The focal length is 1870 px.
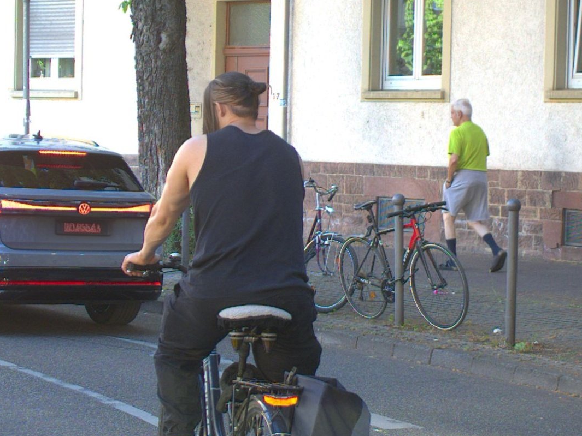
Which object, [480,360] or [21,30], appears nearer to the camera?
[480,360]

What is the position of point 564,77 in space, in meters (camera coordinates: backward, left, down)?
(-20.46, -2.98, -1.52)

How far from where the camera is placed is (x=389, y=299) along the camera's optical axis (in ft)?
49.2

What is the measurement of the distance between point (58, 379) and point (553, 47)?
10308mm

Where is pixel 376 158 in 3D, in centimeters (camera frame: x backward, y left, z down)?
(-2281, -105, -72)

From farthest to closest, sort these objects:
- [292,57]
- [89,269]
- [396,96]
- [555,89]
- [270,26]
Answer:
[270,26] > [292,57] > [396,96] > [555,89] > [89,269]

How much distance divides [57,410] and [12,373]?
1.67m

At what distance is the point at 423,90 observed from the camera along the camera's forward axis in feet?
73.6

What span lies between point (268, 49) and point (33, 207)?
11682 millimetres

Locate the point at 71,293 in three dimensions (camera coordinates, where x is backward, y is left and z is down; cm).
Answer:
(-1400, 164, 56)

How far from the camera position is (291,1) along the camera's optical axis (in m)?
23.9

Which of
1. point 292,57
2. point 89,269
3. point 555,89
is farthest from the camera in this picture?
point 292,57

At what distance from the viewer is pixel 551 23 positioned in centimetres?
2063

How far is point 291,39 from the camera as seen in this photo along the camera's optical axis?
23909mm

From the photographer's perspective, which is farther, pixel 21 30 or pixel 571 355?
pixel 21 30

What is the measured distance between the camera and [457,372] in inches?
511

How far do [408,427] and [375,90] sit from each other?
42.8 ft

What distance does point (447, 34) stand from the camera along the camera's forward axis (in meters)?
26.2

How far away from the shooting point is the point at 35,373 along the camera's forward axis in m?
11.8

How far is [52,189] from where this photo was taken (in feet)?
46.1

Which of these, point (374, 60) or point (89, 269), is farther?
point (374, 60)

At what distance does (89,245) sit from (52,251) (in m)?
0.32

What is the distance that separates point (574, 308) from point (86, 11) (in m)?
12.7
